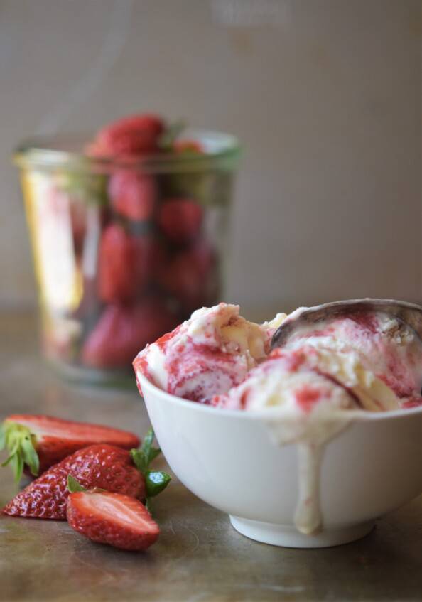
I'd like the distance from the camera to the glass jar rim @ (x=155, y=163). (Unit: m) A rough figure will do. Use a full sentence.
The distance between the camera and the glass jar rim @ (x=155, y=163) comes out to 0.67 metres.
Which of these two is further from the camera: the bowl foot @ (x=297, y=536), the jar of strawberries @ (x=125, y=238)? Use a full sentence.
In this photo, of the bowl foot @ (x=297, y=536) and the jar of strawberries @ (x=125, y=238), the more distant one is the jar of strawberries.
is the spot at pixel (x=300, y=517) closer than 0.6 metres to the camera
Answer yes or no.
yes
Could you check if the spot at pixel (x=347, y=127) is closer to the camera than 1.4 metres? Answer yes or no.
yes
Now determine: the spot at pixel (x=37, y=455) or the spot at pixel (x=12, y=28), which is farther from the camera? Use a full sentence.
Out of the spot at pixel (x=37, y=455) and the spot at pixel (x=12, y=28), the one further from the camera is the spot at pixel (x=12, y=28).
